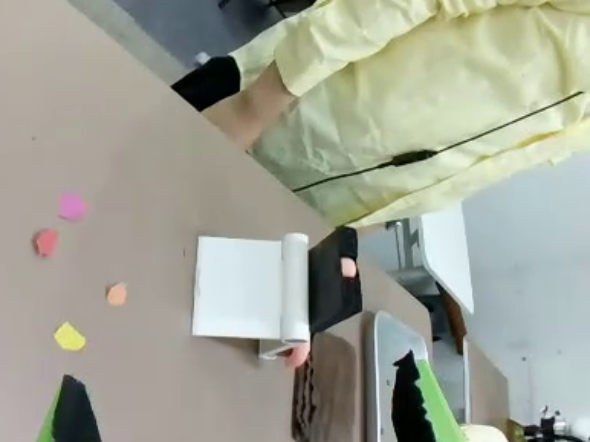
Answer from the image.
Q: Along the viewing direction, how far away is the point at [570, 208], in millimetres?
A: 3491 millimetres.
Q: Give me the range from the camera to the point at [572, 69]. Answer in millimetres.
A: 660 millimetres.
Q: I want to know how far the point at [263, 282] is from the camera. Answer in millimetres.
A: 539 millimetres.
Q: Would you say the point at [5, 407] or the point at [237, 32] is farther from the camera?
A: The point at [237, 32].
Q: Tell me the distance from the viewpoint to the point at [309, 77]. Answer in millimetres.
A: 741 millimetres.
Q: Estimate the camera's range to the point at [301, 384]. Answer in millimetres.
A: 664 millimetres.
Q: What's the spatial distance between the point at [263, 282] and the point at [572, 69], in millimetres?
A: 497 millimetres.
